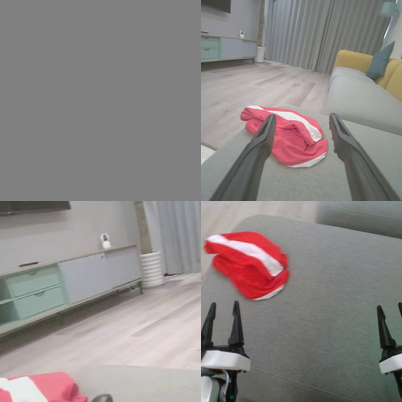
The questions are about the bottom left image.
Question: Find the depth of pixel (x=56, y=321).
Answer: The depth is 9.7 feet.

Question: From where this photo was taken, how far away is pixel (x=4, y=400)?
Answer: The depth is 1.3 feet.

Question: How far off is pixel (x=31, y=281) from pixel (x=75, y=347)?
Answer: Around 2.2 feet, point to point.

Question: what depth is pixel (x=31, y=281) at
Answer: That's 8.2 feet.

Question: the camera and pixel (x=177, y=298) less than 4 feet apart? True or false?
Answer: False.

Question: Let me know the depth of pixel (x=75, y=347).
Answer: Its depth is about 6.8 feet.

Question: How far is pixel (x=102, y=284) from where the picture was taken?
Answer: Close to 9.7 feet.

